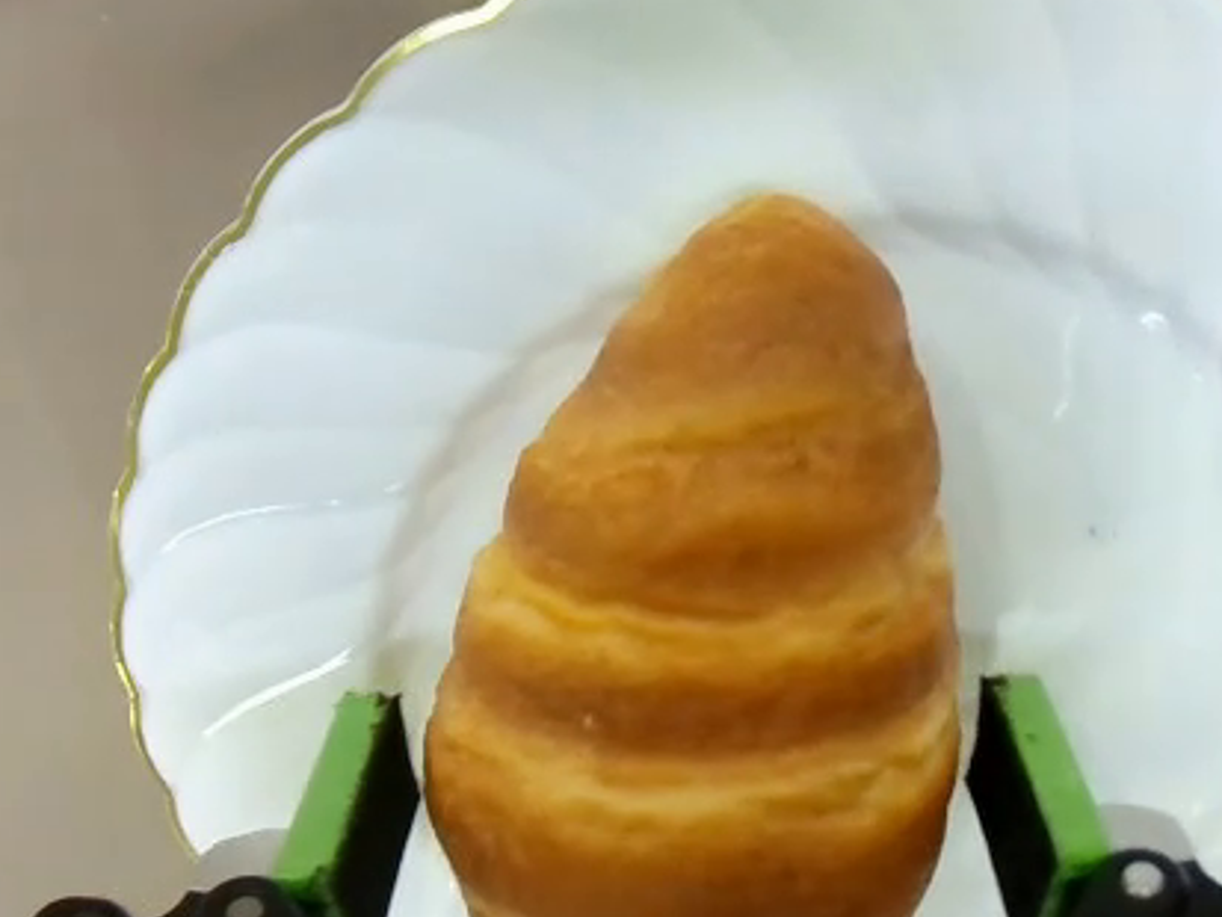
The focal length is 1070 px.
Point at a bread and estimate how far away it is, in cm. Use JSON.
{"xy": [696, 643], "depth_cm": 11.3}
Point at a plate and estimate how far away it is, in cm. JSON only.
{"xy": [1170, 285], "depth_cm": 12.5}
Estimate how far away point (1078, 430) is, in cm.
13.5
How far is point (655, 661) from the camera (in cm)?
11.3
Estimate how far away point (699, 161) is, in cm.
12.2
